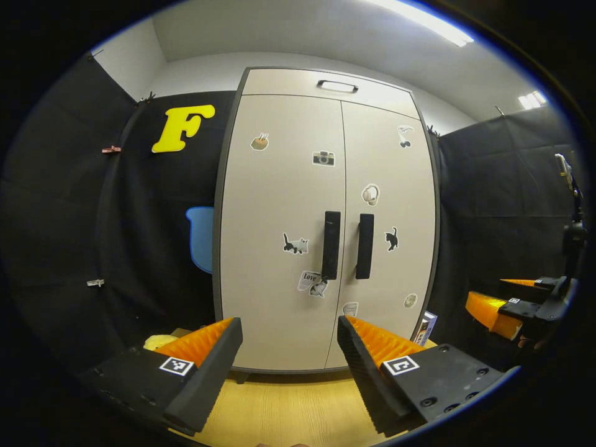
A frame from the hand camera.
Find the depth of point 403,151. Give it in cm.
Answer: 42.0 centimetres
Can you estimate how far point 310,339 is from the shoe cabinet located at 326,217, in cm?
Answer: 33.1 centimetres
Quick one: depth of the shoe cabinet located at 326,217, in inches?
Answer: 14.5 inches
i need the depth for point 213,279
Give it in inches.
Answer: 14.9 inches
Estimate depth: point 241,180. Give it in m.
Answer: 0.384 metres
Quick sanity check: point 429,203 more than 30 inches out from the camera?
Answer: no
